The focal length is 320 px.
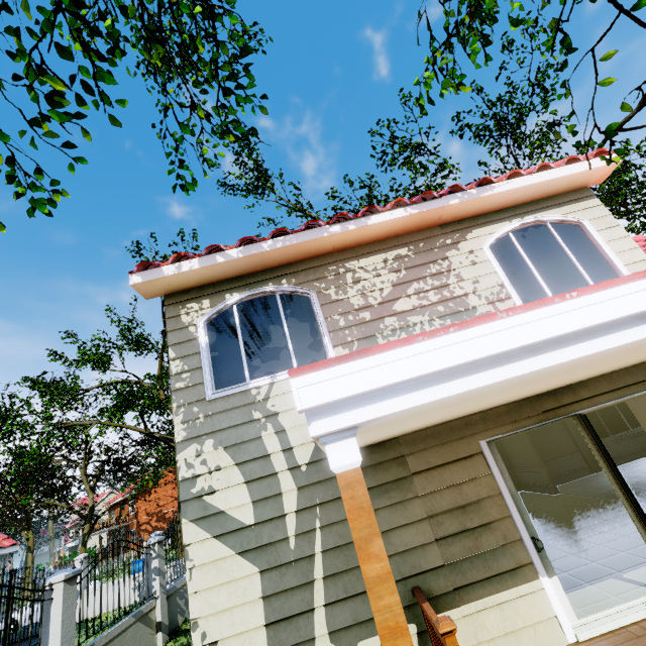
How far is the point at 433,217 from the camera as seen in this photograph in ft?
18.5

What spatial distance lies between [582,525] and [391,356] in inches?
314

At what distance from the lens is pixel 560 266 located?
17.9 feet

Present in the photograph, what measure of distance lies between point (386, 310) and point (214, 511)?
3719 mm

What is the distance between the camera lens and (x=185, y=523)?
4.12 m

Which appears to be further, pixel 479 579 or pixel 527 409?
pixel 527 409

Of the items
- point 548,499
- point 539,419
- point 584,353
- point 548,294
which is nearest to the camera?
point 584,353

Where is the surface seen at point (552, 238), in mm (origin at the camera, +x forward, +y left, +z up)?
(5703, -4055, 1488)

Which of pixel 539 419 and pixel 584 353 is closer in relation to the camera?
pixel 584 353

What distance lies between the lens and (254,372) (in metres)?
4.94

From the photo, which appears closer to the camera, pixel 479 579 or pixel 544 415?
pixel 479 579

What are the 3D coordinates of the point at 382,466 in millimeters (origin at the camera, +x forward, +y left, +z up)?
(4285, -783, -1908)

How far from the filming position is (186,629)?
28.5 ft

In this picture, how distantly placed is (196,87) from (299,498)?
27.7ft

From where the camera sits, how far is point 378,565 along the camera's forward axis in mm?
1443

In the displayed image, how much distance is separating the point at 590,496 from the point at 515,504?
6.29m

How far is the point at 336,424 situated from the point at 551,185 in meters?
6.49

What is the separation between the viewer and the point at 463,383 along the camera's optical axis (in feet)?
5.29

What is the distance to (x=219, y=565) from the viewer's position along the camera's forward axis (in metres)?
3.92

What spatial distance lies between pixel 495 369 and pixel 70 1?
3545mm

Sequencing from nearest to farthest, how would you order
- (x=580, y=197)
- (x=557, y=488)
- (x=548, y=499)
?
(x=580, y=197), (x=548, y=499), (x=557, y=488)

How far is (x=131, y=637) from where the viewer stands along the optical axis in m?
7.20

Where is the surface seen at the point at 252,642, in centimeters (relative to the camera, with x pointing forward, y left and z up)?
(361, 78, -357)
